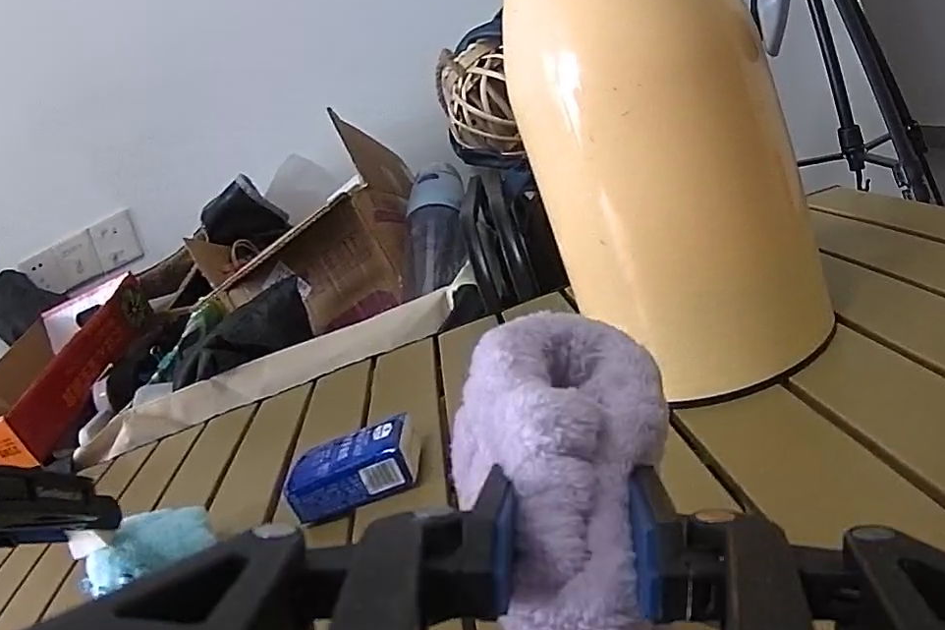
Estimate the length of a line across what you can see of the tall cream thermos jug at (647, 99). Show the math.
Actual size ≈ 13.2 cm
Edge pixels: (518, 123), (770, 78)
Size in pixels = √((770 - 518)² + (123 - 78)²) = 256 px
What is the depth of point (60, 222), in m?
1.055
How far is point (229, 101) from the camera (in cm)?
107.7
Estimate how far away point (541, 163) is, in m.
0.380
